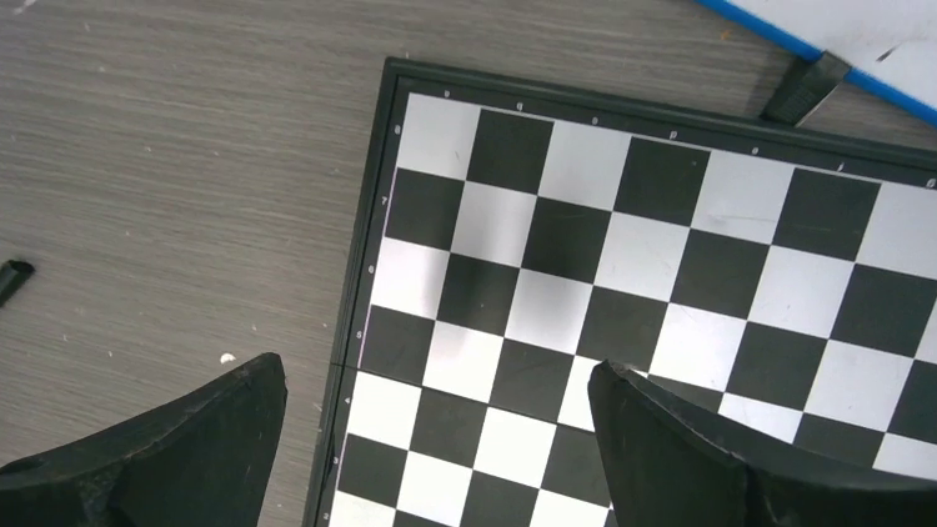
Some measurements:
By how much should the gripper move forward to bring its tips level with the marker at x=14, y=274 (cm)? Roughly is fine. About 15 cm, forward only.
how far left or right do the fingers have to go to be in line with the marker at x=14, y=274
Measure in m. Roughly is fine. 0.27 m to the left.
